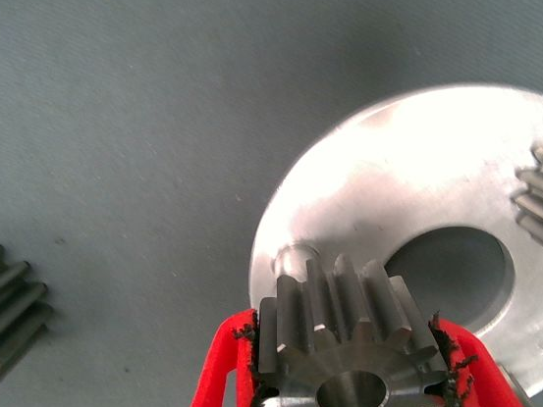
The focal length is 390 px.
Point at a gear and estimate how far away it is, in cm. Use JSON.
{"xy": [350, 357], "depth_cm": 7.6}
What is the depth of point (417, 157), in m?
0.12
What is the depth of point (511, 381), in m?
0.14
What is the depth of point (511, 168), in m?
0.12
